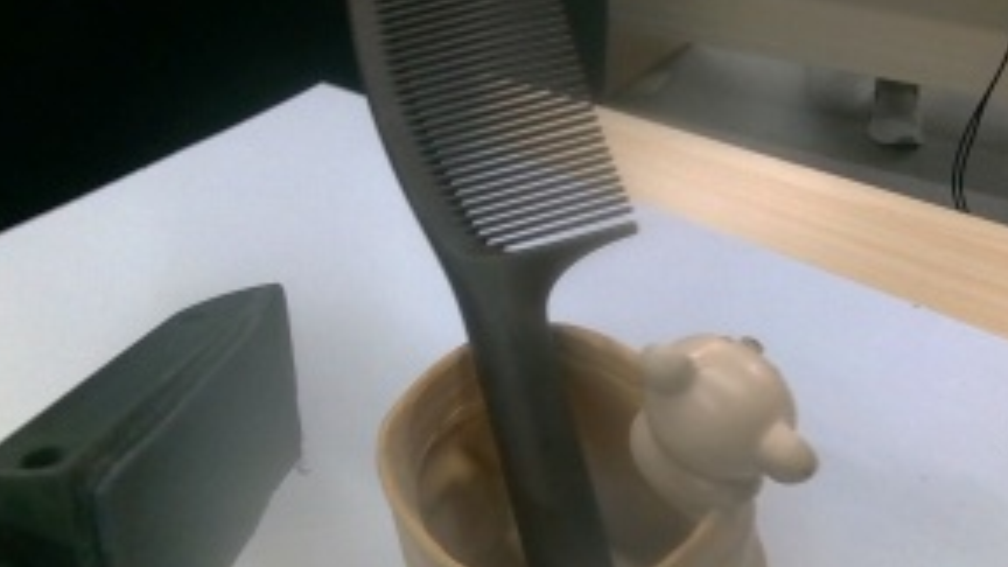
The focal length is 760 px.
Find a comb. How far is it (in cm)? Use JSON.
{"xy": [470, 68], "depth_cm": 18.2}
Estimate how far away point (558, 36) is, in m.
0.19
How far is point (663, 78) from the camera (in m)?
2.09
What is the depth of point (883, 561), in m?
0.21
